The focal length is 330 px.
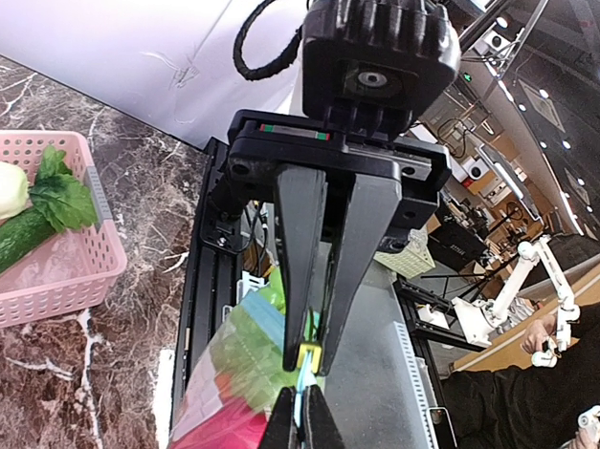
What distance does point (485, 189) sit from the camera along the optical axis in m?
4.49

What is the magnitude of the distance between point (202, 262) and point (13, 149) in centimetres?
30.2

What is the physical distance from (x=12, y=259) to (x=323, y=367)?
1.084 feet

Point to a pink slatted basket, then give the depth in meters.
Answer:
[67, 267], 0.306 meters

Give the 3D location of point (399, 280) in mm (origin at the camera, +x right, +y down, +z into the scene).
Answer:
(241, 135, 764)

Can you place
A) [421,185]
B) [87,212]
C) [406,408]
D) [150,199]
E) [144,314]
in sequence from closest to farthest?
[421,185] → [87,212] → [144,314] → [150,199] → [406,408]

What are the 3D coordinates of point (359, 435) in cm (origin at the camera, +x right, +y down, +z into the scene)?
(8.9, 31.0, 41.0)

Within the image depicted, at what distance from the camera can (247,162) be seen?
132 mm

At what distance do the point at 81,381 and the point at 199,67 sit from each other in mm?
581

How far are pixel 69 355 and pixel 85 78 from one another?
22.72 inches

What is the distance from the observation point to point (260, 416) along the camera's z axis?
0.11 m

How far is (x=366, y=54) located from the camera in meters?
0.06

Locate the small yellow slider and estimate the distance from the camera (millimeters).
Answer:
(310, 352), 110 millimeters

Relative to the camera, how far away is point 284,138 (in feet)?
0.43

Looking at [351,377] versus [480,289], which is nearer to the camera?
[351,377]

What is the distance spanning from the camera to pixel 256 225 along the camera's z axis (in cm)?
58.1

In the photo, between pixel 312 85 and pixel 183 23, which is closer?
pixel 312 85

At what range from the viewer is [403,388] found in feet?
1.78

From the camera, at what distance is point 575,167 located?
3.65 metres
